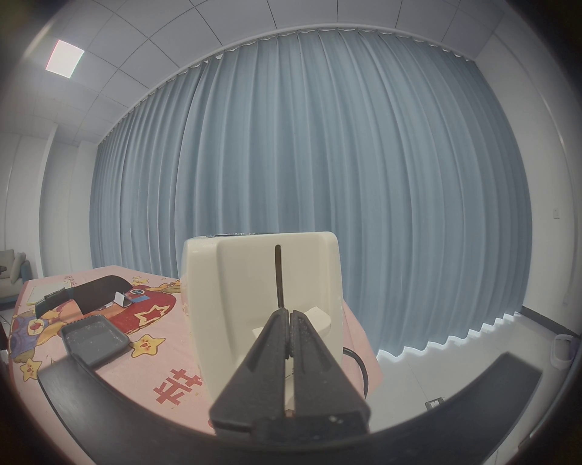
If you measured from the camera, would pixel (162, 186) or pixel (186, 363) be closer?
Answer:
pixel (186, 363)
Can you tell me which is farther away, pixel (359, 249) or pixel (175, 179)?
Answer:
pixel (175, 179)
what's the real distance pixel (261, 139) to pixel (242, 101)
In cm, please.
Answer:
40.9
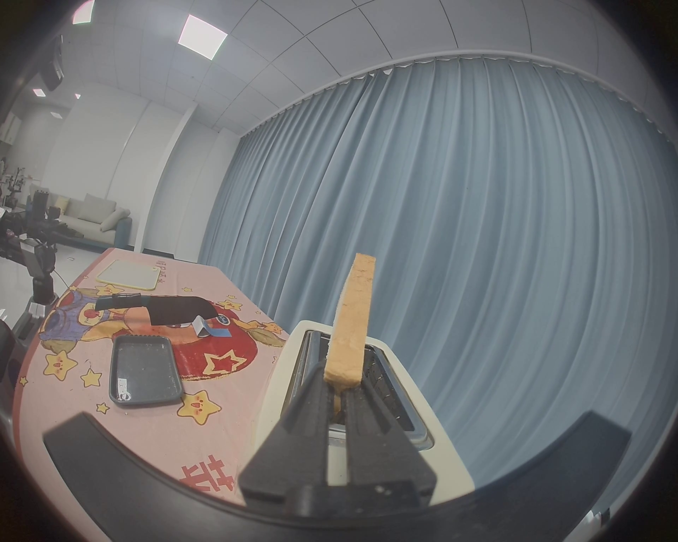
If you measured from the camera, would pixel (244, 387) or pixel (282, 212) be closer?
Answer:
pixel (244, 387)
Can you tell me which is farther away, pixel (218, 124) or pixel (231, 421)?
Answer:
pixel (218, 124)
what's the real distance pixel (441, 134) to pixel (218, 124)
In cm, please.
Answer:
404.8
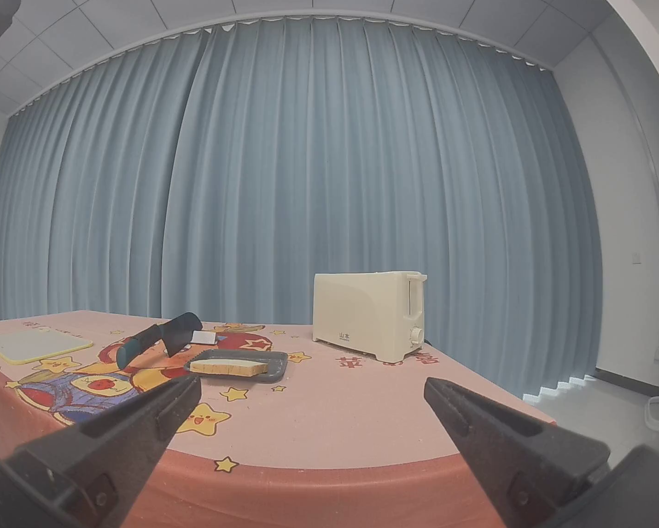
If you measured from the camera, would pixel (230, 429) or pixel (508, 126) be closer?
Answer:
pixel (230, 429)
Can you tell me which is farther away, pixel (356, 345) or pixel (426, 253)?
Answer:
pixel (426, 253)
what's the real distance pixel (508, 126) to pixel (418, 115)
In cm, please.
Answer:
70.5
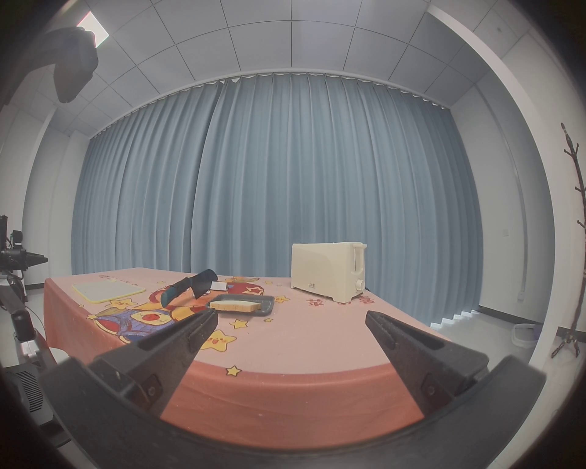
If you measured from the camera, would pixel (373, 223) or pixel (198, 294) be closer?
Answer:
pixel (198, 294)
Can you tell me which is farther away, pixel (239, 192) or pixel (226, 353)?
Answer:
pixel (239, 192)
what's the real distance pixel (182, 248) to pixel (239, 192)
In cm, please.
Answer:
67.5
